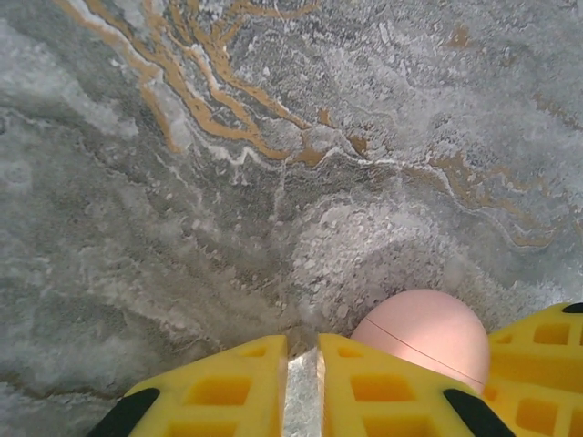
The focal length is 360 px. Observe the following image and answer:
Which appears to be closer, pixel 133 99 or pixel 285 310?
pixel 133 99

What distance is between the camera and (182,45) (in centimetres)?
7.3

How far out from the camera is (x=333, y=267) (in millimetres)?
101

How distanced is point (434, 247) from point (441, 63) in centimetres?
5.8

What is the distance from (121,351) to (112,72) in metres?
0.058

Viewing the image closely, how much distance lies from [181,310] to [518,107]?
13.2 centimetres

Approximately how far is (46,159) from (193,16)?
40mm

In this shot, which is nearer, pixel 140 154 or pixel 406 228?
pixel 140 154

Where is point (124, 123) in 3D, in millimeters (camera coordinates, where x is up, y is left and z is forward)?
(19, 33, 70)

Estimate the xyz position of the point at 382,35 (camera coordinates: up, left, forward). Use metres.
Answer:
(0.049, -0.025, 0.095)

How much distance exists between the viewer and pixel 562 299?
0.167 m

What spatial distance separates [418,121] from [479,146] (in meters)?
0.031

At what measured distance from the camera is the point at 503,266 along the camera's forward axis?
0.140 m

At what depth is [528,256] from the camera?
14.8 cm

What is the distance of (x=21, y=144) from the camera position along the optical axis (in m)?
0.063

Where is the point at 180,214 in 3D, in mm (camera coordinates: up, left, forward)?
(1, 24, 78)

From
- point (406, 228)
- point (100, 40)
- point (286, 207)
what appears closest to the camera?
point (100, 40)

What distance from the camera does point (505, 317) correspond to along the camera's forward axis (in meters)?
0.146

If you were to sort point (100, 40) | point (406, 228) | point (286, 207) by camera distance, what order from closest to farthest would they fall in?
point (100, 40)
point (286, 207)
point (406, 228)

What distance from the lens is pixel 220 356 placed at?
0.074m

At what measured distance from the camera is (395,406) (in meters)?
0.059

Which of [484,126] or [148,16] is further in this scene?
[484,126]

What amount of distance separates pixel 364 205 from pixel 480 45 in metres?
0.066
